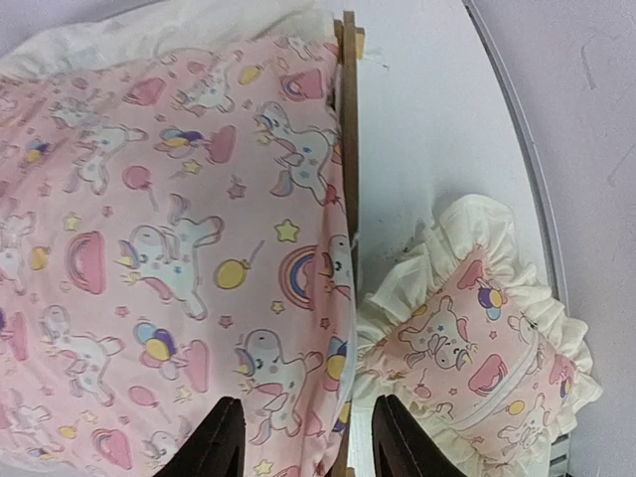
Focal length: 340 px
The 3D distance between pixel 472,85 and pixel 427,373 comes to 0.317 m.
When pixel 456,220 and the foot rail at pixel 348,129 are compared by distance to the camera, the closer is the foot rail at pixel 348,129.
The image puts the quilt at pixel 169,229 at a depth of 0.161 m.
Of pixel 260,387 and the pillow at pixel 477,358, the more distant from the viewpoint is the pillow at pixel 477,358.
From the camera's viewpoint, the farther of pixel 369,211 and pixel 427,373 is pixel 369,211.
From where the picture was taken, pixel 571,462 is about 0.254 m away.
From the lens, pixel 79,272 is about 0.158 m away.
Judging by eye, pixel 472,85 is 0.343 m from the camera.
